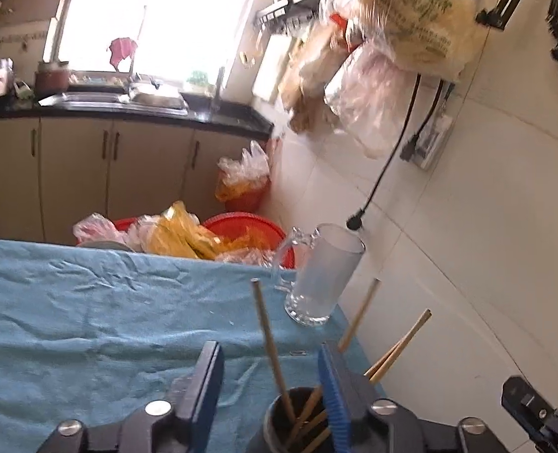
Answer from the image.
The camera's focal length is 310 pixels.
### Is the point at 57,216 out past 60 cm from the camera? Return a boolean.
True

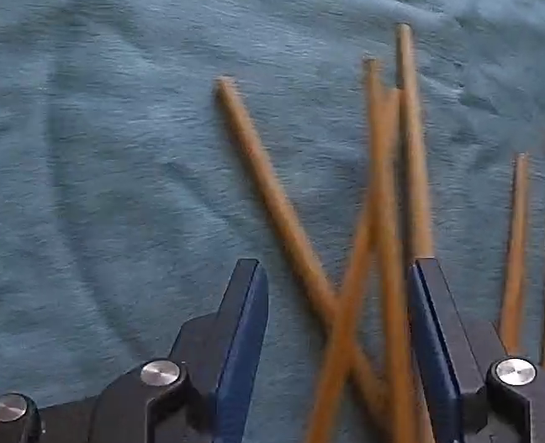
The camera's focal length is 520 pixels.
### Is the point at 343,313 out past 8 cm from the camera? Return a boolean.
True

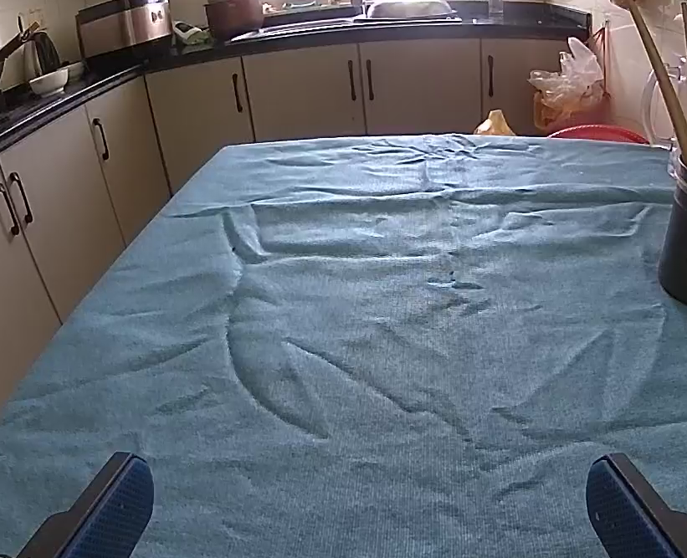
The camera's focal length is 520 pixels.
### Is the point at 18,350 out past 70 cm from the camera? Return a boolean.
True

